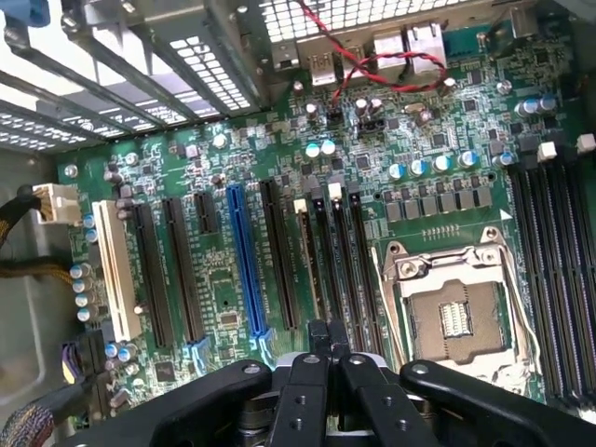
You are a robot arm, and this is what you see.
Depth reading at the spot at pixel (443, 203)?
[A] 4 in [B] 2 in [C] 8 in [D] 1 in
[C]
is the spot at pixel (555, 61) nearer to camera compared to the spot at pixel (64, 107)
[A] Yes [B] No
[B]
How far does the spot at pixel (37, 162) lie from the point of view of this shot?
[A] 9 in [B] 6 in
[A]
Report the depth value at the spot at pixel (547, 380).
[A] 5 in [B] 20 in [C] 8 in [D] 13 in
[C]
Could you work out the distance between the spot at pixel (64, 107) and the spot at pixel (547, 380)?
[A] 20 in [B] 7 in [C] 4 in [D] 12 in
[D]
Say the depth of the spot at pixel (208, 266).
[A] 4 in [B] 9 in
[B]
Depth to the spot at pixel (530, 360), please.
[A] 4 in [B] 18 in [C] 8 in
[C]
